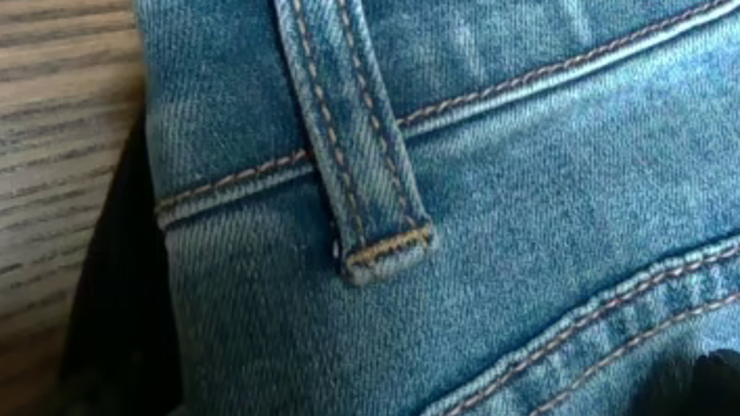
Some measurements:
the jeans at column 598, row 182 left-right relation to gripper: right
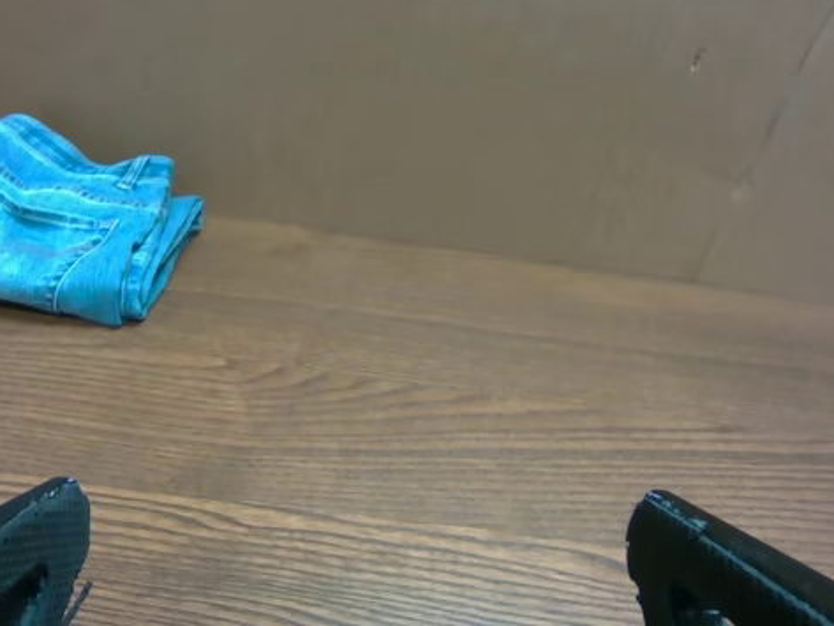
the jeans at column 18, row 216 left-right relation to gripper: left
